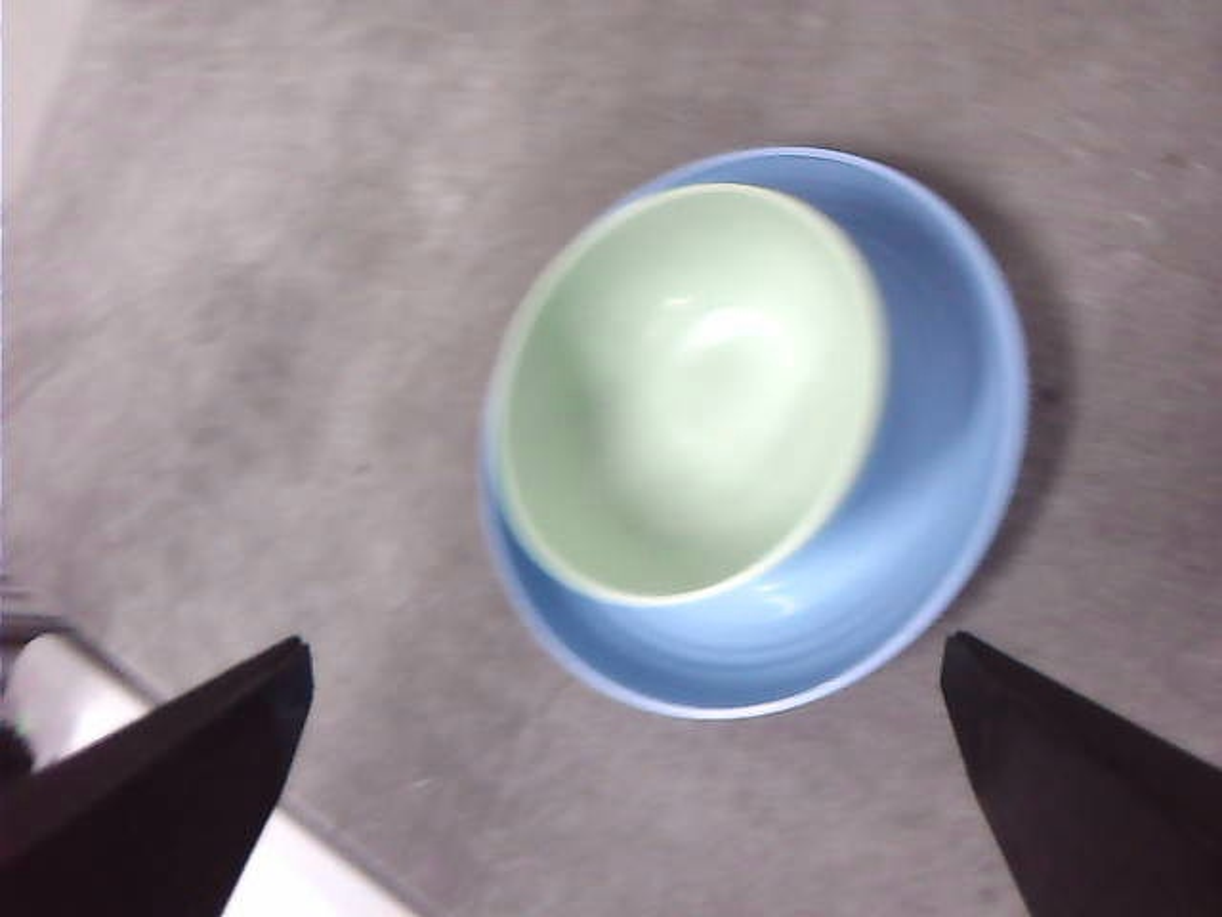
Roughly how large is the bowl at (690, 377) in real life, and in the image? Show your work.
True size ≈ 13.5 cm
Edges: (688, 188), (688, 600)
Apparent size = 600 − 188 = 412 px
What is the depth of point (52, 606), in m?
0.534
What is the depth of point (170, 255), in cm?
54.7
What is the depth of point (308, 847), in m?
0.389
